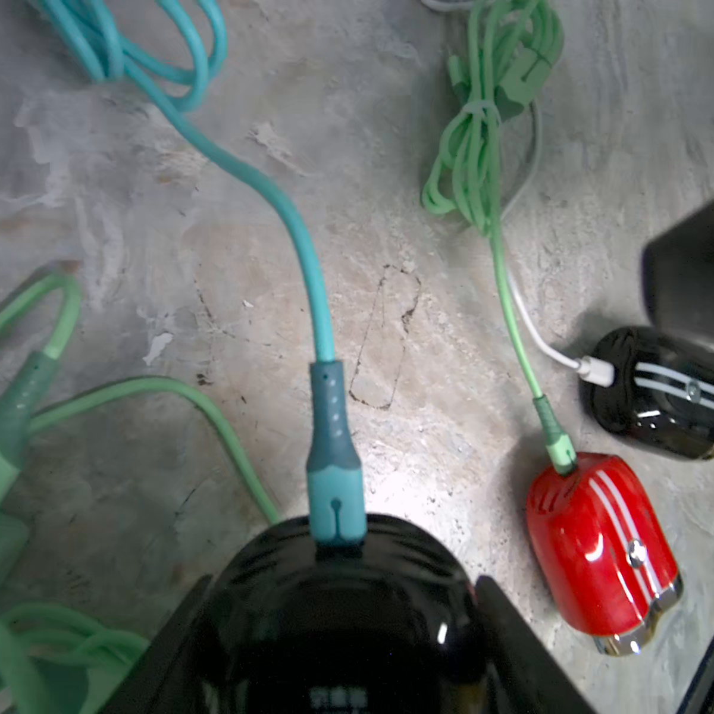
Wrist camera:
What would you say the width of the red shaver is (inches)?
approx. 2.0 inches
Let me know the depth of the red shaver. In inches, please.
approx. 6.1 inches
